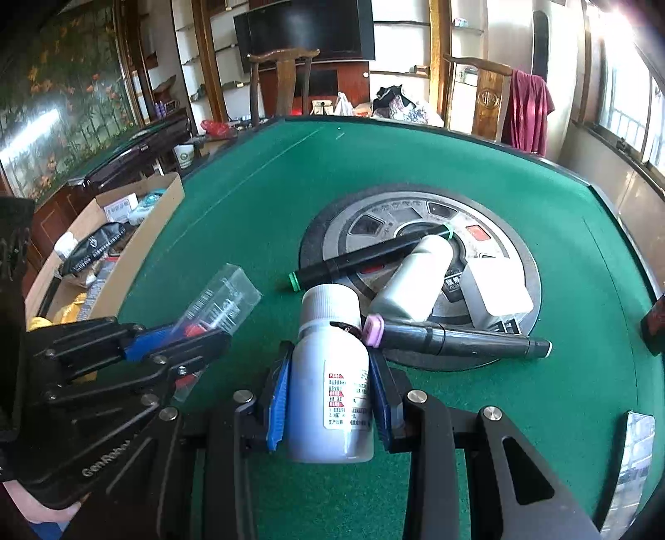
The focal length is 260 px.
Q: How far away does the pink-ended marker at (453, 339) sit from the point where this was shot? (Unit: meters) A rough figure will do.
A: I'd estimate 0.12 meters.
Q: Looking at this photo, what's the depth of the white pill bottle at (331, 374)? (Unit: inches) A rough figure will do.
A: Looks like 4 inches.
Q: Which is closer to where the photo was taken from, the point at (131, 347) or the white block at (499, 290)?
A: The point at (131, 347) is nearer.
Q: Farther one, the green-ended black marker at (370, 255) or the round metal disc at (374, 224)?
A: It's the round metal disc.
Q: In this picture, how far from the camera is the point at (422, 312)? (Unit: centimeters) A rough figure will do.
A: 14 centimeters from the camera.
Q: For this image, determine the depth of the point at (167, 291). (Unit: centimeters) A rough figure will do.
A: Approximately 21 centimeters.
